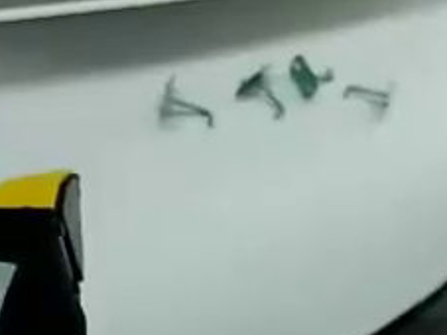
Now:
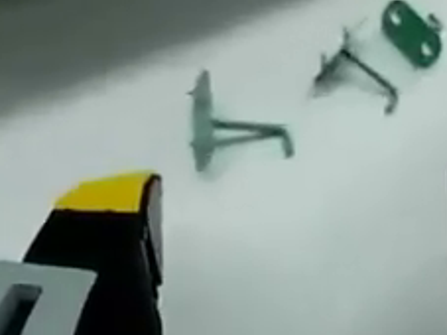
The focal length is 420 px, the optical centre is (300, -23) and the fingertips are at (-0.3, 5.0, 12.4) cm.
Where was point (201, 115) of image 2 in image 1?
[167, 95]
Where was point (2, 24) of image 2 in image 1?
[63, 32]
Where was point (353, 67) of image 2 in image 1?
[261, 89]
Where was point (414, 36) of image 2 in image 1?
[304, 79]
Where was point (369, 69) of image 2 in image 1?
[270, 92]
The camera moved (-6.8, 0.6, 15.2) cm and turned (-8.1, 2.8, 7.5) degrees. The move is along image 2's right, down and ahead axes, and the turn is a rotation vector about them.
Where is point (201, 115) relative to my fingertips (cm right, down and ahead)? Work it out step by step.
Same point in image 1: (167, 95)
Lens distortion: too large to triangulate
Depth by eye ≈ 17.1 cm
Right of the camera ≈ -4.3 cm
Down from the camera ≈ 6.0 cm
Offset = (right, down, depth) - fingertips = (-4.3, 6.0, 17.1) - (-0.3, 5.0, 12.4) = (-4.0, 1.0, 4.7) cm
Between the fingers? no
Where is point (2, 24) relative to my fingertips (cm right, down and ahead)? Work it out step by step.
Same point in image 1: (63, 32)
Lens distortion: too large to triangulate
Depth by eye ≈ 18.7 cm
Right of the camera ≈ -16.4 cm
Down from the camera ≈ 2.6 cm
Offset = (right, down, depth) - fingertips = (-16.4, 2.6, 18.7) - (-0.3, 5.0, 12.4) = (-16.1, -2.4, 6.3) cm
Between the fingers? no
